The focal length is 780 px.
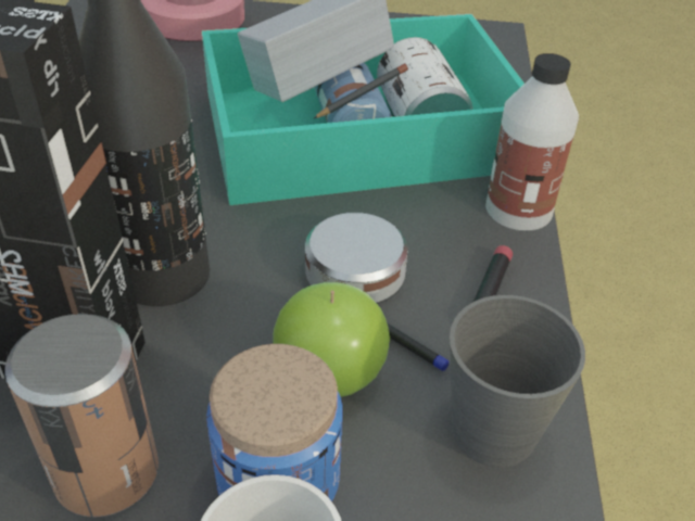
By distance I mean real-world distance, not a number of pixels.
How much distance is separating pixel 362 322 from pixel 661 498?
1081mm

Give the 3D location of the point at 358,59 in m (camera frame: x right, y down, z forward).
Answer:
(0.012, -0.202, 0.781)

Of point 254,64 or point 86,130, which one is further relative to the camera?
point 254,64

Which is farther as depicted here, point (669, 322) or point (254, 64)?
point (669, 322)

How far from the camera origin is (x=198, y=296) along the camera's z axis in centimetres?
64.1

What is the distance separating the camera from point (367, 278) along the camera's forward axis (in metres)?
0.616

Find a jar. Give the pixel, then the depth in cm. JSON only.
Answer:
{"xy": [276, 418], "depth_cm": 43.9}

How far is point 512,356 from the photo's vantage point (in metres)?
0.545

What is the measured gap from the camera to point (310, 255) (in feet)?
2.078

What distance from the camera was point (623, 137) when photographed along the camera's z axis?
7.333 feet

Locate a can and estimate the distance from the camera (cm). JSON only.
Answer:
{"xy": [421, 80], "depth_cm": 76.4}

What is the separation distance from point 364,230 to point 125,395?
0.273 meters

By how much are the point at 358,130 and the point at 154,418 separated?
31.0 centimetres

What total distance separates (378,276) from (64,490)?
27.1cm

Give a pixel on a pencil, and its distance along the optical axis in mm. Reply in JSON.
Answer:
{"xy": [364, 90], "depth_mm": 748}

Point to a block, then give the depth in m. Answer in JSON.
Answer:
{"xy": [314, 43], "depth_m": 0.743}

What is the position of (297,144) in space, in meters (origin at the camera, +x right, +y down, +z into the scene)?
(-0.045, -0.104, 0.701)

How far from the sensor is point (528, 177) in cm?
67.6

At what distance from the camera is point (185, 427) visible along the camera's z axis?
1.799 ft

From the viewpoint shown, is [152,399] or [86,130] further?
[152,399]

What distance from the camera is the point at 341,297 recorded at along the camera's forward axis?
0.538 m
